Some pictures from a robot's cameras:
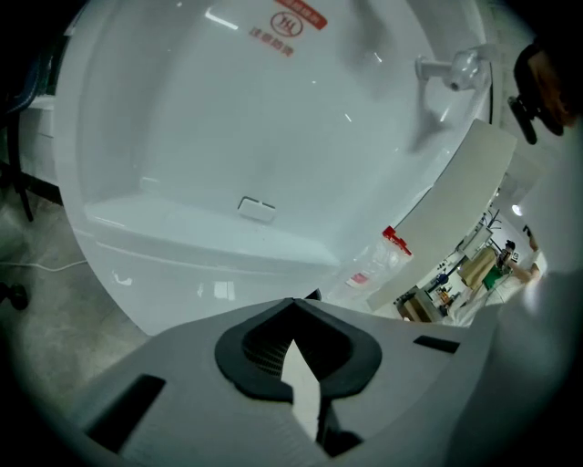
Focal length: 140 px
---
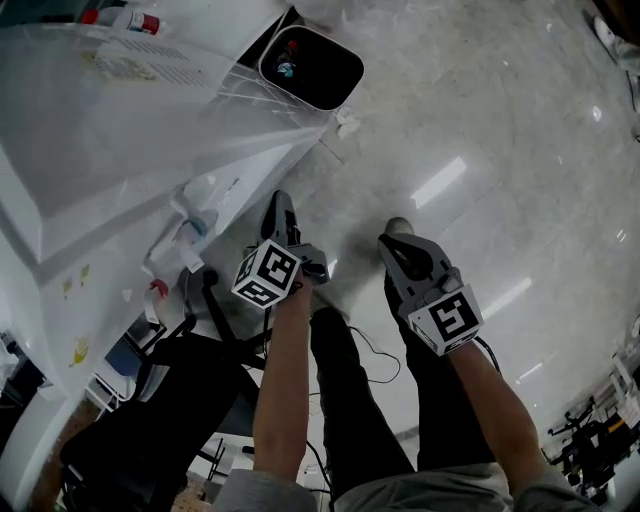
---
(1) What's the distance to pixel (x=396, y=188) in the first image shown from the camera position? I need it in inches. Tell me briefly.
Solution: About 5.0 inches.
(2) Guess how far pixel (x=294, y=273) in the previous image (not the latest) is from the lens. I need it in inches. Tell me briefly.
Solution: It's about 5.5 inches away.
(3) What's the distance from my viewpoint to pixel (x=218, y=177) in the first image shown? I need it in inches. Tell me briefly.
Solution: Estimated at 3.4 inches.
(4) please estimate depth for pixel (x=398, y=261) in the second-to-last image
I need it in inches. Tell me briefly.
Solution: I'd say 29.0 inches.
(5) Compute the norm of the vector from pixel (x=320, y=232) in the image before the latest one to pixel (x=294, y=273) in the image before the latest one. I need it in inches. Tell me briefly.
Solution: Somewhere around 2.2 inches.
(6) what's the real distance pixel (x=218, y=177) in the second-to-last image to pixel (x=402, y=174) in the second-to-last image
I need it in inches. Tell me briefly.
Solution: I get 7.0 inches.
